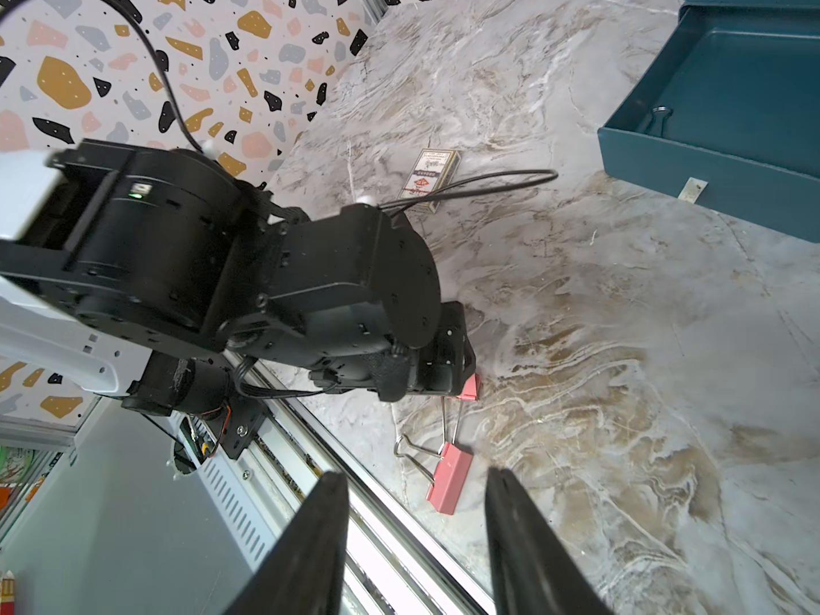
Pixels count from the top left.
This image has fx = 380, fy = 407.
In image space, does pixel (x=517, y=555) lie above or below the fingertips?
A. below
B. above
A. below
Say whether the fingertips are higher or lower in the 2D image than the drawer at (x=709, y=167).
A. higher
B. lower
B. lower
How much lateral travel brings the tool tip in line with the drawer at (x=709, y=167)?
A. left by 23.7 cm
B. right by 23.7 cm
B. right by 23.7 cm
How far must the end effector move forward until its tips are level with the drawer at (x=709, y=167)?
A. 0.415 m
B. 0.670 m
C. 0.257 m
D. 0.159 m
C. 0.257 m
